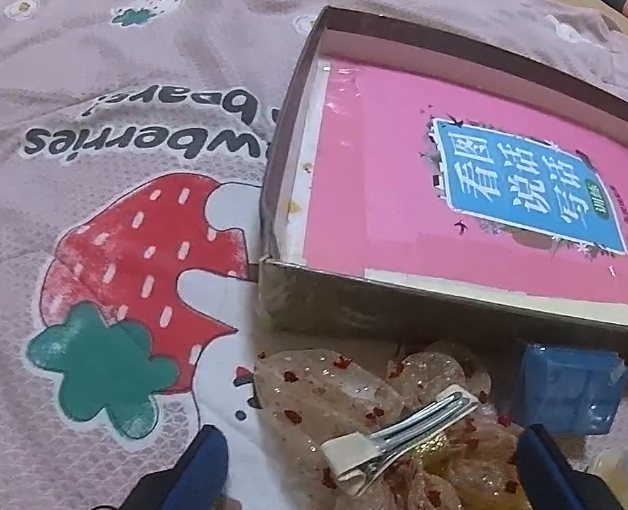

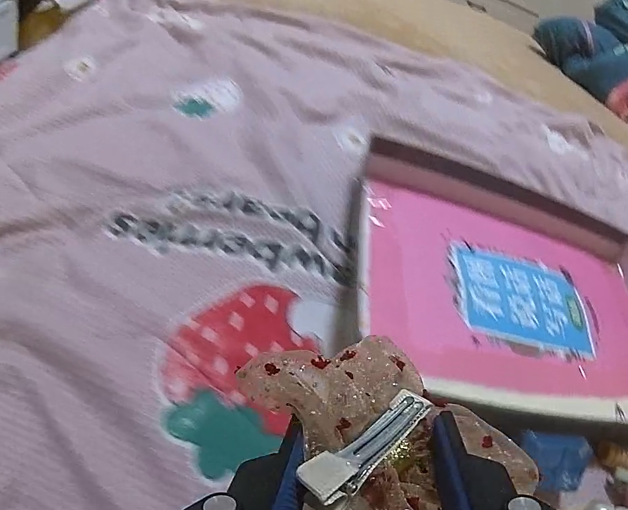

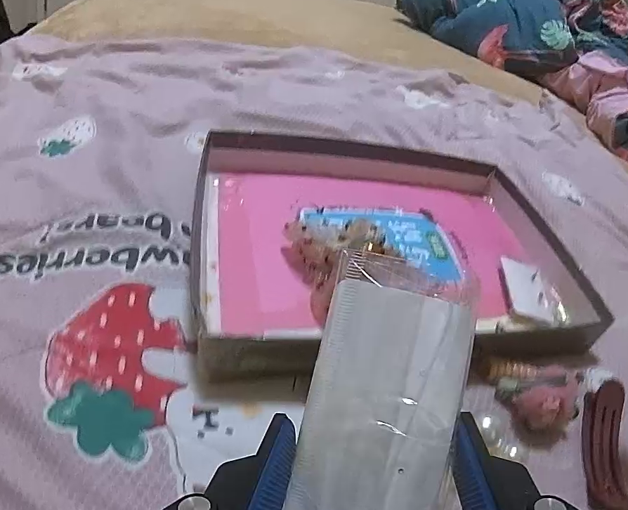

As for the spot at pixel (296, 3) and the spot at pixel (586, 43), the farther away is the spot at pixel (296, 3).
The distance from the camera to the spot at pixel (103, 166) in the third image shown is 34.4 centimetres.
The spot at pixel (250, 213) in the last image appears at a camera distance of 34.5 centimetres.
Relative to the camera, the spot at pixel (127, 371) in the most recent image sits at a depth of 21.7 centimetres.
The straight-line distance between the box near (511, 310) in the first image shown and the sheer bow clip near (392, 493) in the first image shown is 7.1 centimetres.
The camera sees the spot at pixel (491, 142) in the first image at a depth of 24.7 centimetres.
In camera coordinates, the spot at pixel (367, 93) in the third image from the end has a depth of 26.2 centimetres.
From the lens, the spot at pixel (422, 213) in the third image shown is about 39.3 centimetres away.
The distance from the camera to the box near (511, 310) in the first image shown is 12.9 centimetres.
